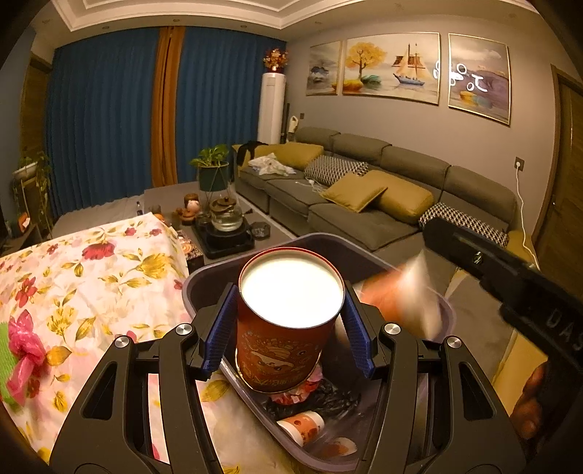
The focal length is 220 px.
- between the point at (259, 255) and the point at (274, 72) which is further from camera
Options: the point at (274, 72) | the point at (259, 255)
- the point at (274, 72)
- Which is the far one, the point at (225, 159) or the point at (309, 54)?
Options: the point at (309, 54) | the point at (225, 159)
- the point at (309, 54)
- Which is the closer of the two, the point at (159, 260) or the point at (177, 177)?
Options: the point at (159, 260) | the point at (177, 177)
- the point at (159, 260)
